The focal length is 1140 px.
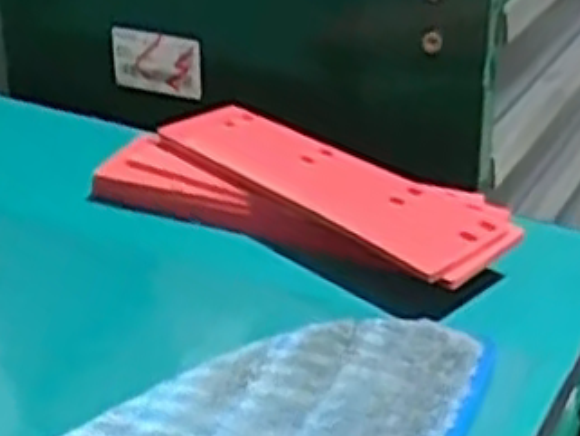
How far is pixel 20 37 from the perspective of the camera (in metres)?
0.90

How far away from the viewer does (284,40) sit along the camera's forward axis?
3.001 ft

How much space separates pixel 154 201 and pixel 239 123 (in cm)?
7.9

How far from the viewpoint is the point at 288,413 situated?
471 millimetres

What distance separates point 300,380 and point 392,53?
1.394ft

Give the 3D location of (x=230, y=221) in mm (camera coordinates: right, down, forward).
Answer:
(-34, 2, 651)

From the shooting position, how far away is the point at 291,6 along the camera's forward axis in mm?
874

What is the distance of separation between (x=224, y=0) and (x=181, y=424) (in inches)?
20.32

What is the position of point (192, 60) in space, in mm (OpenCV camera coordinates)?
(-71, -114, 827)

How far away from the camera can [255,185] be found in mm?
641

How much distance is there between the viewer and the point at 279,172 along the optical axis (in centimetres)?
64.3

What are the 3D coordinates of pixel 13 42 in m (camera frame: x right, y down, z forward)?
(-0.220, -0.140, 0.907)

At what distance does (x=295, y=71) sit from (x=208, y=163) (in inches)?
11.63

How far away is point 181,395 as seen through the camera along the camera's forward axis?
485mm

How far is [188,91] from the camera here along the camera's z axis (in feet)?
2.78

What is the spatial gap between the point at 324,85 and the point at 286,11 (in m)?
0.08

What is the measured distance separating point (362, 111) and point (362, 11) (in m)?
0.13

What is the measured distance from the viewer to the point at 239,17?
0.92 meters
